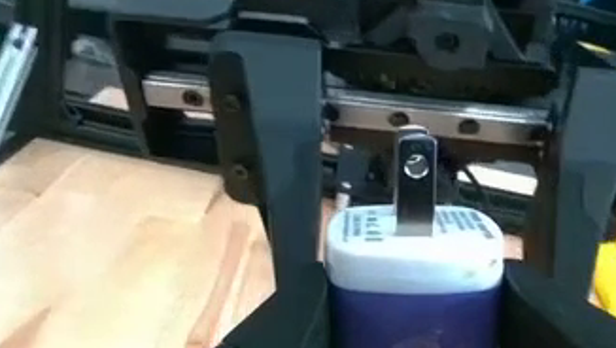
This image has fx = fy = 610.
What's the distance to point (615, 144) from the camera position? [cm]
Roughly 14.7 centimeters.
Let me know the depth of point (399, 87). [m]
Roughly 0.181 meters.
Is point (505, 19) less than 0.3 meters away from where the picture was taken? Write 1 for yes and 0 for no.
1
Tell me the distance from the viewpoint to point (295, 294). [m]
Roughly 0.090 meters.
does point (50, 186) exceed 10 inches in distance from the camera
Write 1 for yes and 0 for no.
1
